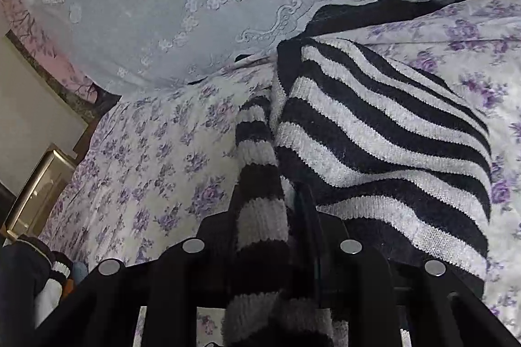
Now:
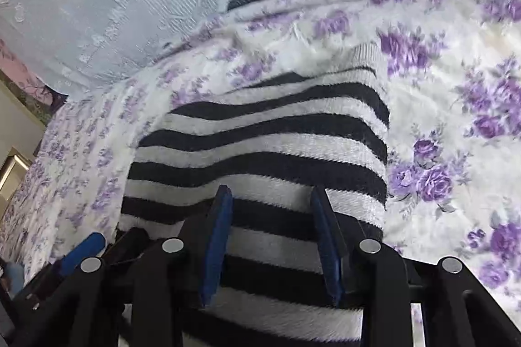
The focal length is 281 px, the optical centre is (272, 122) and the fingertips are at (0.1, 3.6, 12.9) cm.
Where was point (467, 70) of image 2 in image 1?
[520, 112]
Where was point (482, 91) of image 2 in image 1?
out of view
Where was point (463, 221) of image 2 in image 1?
[517, 216]
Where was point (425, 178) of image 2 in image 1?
[493, 189]
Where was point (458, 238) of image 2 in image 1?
[514, 227]
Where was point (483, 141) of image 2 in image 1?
out of view
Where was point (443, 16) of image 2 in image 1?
[505, 69]
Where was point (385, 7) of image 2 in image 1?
[462, 54]
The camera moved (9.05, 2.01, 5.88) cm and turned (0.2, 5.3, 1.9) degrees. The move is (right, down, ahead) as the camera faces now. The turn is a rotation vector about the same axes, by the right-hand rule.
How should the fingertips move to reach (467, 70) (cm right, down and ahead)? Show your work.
Match in image 1: (520, 112)
Lens distortion: too large to triangulate
Depth ≈ 15.5 cm
Right of the camera ≈ 13.3 cm
Down from the camera ≈ -3.5 cm
Offset = (right, down, depth) − fingertips = (13.3, -3.5, 15.5) − (0.1, 3.6, 12.9) = (13.2, -7.1, 2.6) cm
Between the fingers? no
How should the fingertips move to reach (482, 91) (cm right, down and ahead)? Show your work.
Match in image 1: out of view, so can't triangulate
Depth ≈ 14.4 cm
Right of the camera ≈ 13.6 cm
Down from the camera ≈ -2.0 cm
Offset = (right, down, depth) − fingertips = (13.6, -2.0, 14.4) − (0.1, 3.6, 12.9) = (13.5, -5.6, 1.5) cm
Between the fingers? no
